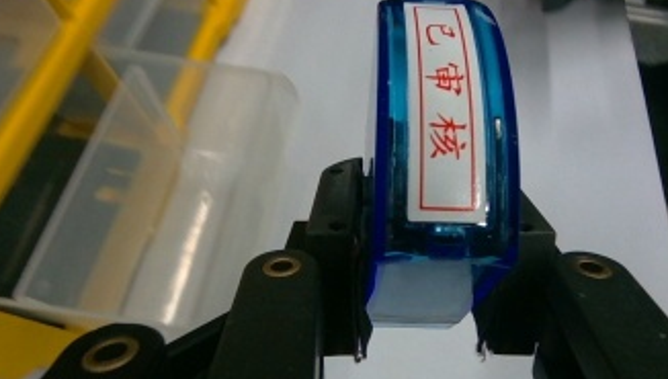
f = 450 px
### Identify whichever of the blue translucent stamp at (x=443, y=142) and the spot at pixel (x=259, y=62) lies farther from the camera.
The spot at pixel (x=259, y=62).

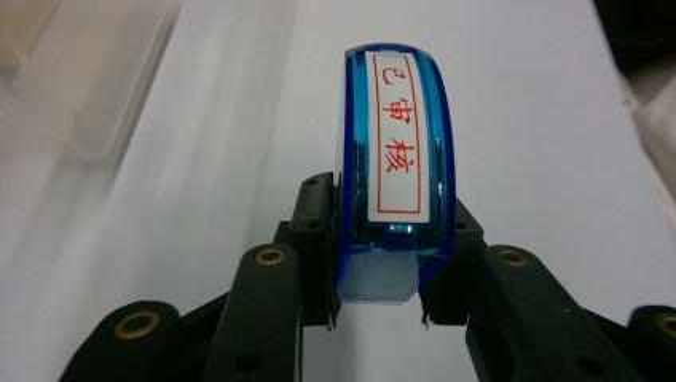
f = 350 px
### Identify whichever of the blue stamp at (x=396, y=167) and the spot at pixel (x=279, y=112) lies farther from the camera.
The spot at pixel (x=279, y=112).

